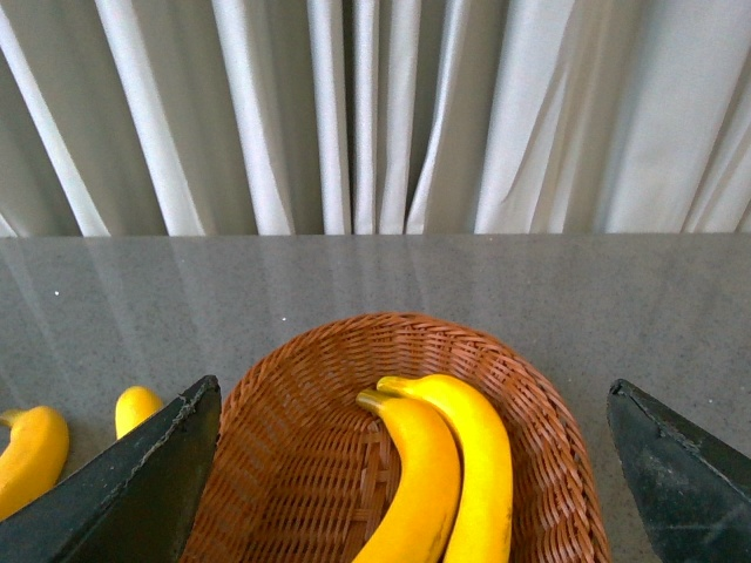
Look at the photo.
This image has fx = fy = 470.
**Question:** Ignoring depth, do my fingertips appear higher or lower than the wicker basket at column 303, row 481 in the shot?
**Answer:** higher

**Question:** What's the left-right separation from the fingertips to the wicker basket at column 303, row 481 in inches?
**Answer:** 2.3 inches to the left

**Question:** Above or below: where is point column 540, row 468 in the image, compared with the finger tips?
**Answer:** below

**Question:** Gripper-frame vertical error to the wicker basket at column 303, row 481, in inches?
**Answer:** 8.0 inches down

